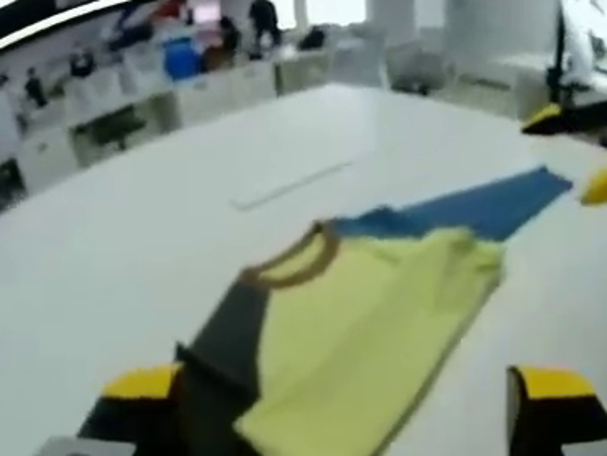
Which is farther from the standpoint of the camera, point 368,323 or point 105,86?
point 105,86

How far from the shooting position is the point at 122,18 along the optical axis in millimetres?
4513

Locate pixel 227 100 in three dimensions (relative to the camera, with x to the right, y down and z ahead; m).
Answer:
(-0.560, -0.898, 2.344)

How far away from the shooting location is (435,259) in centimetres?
36.3

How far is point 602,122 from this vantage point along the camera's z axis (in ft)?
0.737

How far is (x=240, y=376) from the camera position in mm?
298

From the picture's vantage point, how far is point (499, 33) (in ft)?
11.580

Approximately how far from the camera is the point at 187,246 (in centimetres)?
48.9

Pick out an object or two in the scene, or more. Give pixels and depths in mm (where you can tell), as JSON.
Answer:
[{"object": "white strip", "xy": [289, 181], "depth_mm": 622}, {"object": "white table", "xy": [38, 282]}, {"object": "dark grey sleeve", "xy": [217, 373], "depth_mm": 300}, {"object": "blue sleeve", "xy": [473, 204], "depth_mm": 484}, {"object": "brown collar", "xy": [294, 263], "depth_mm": 426}]

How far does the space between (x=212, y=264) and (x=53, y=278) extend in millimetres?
297

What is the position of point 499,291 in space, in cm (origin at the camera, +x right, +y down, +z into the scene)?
(21.3, 7.1, 33.7)

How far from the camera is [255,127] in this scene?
3.048 feet

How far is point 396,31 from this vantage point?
12.691 feet

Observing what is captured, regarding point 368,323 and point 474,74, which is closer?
point 368,323

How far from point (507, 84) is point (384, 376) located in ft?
15.887

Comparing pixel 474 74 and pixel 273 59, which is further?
pixel 474 74

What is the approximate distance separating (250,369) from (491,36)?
4940 mm

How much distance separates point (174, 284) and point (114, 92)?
2096mm
